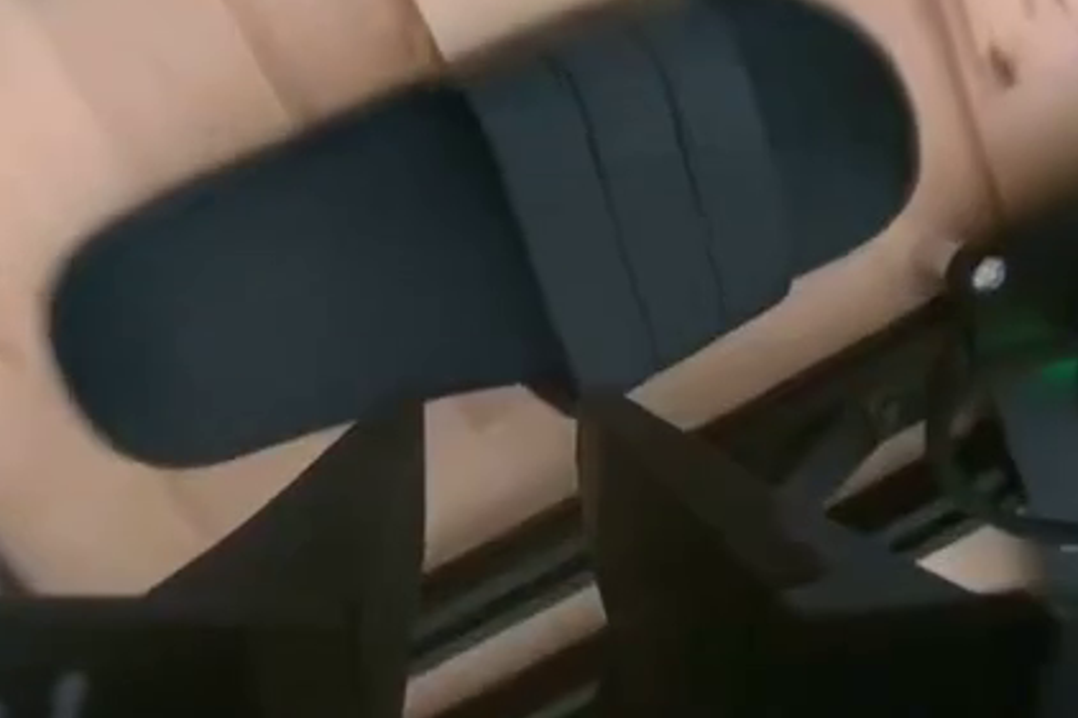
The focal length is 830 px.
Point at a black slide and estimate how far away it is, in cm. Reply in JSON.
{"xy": [545, 218], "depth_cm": 20.8}
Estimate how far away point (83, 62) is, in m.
0.229
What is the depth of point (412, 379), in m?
0.248
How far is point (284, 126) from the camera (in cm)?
23.7
